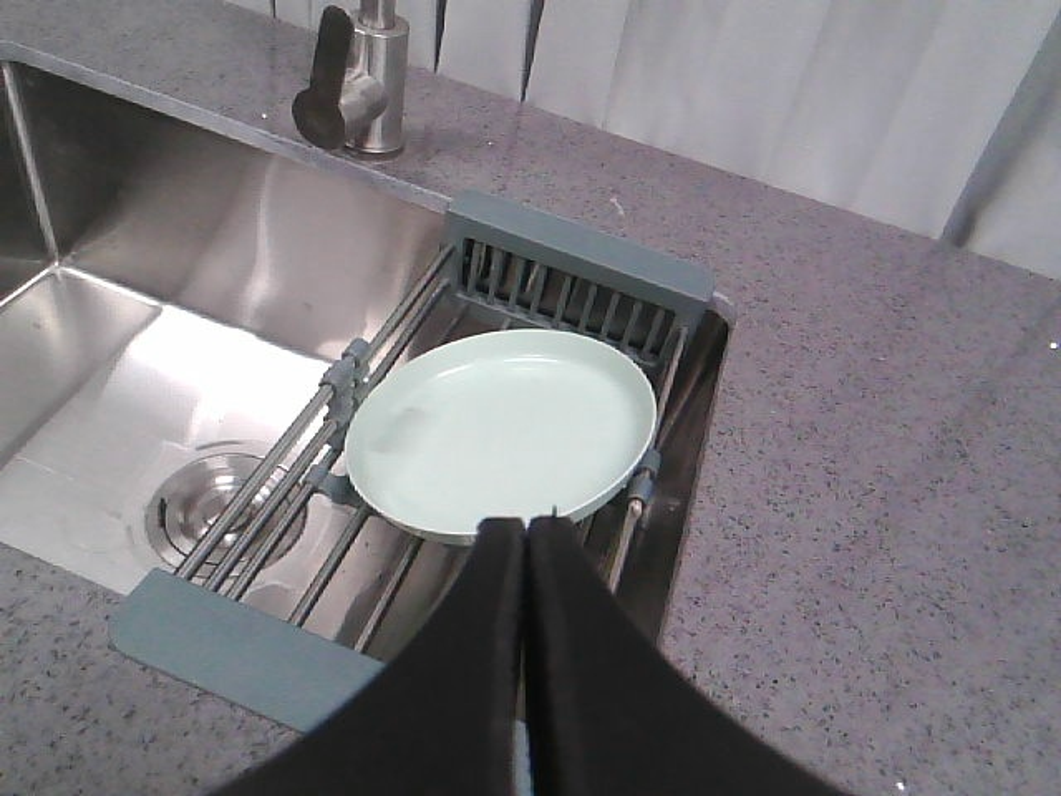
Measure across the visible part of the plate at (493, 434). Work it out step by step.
Actual size ≈ 17.8 cm
Edges: (347, 467), (654, 399)
Apparent size = √((654 - 347)² + (467 - 399)²) = 314 px
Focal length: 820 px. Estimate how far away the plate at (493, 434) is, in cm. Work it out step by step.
Depth = focal length × actual size / apparent size = 820 × 17.8 / 314 = 46.5 cm
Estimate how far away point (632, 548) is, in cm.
41.5
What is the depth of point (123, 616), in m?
0.323
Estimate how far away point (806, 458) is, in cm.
46.2
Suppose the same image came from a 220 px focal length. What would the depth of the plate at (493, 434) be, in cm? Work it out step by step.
Depth = focal length × actual size / apparent size = 220 × 17.8 / 314 = 12.5 cm
